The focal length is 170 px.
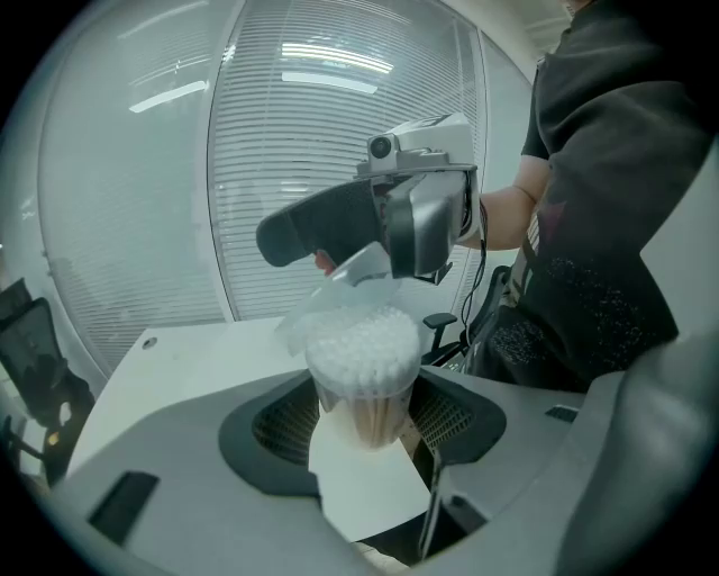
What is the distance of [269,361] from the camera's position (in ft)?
1.283

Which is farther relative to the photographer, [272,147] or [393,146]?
[272,147]

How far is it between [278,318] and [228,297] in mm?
183

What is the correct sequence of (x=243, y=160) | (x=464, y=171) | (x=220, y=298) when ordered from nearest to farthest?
1. (x=464, y=171)
2. (x=243, y=160)
3. (x=220, y=298)

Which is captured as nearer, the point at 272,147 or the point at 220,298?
the point at 272,147

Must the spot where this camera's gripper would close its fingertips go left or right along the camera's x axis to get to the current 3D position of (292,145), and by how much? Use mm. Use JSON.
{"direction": "left", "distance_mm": 197}

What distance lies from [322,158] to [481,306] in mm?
1235

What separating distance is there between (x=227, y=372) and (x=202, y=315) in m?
0.285

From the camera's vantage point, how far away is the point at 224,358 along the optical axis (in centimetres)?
37.0

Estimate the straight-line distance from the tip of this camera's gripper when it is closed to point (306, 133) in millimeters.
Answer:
579

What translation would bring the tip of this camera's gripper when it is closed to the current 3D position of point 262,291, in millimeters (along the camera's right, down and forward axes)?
(-338, -41, 416)

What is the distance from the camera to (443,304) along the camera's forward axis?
0.897 metres

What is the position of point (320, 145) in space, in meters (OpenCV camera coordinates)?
(-0.114, -0.412, 0.399)

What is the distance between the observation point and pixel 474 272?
34.37 inches

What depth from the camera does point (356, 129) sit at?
0.405m

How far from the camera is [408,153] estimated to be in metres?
0.108

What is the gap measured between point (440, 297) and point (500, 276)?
0.488 m

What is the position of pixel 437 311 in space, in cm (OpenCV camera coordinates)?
(43.6, 12.8, 90.3)

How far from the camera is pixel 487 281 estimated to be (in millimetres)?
969

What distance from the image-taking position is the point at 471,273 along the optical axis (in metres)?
0.866

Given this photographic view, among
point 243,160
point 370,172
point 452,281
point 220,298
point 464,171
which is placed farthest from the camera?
point 452,281

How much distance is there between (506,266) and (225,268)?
4.810 ft

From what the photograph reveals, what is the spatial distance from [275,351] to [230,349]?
139 mm

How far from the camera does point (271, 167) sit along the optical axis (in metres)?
0.382

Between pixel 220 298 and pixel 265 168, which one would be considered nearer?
pixel 265 168

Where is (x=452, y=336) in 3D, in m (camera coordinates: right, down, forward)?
(0.636, 0.337, 1.067)
